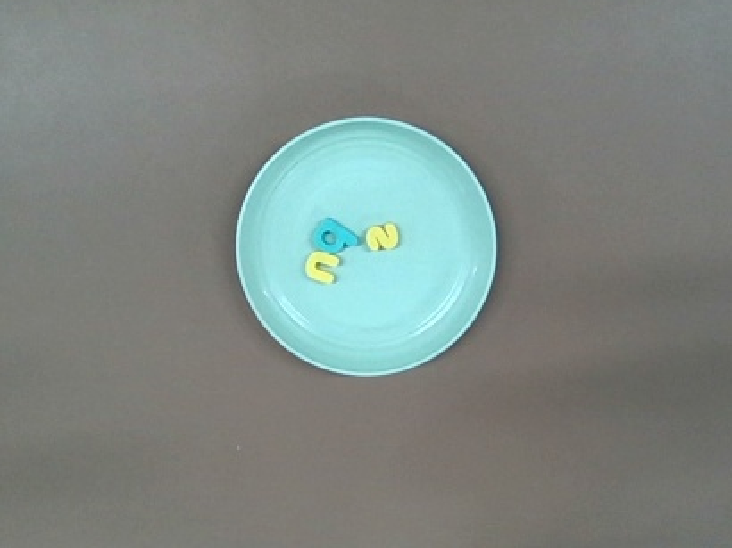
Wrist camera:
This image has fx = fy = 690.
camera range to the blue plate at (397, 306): 0.557 m
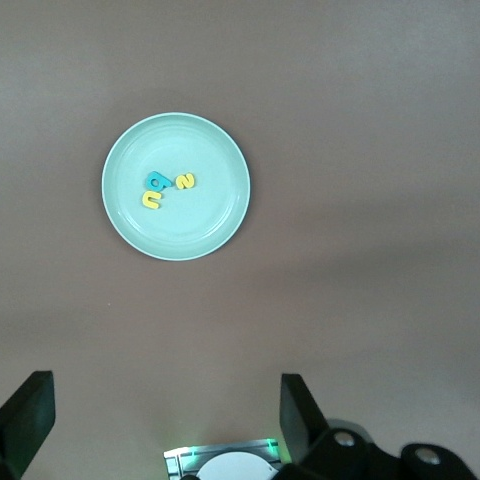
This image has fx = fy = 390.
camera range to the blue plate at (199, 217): 0.548 m
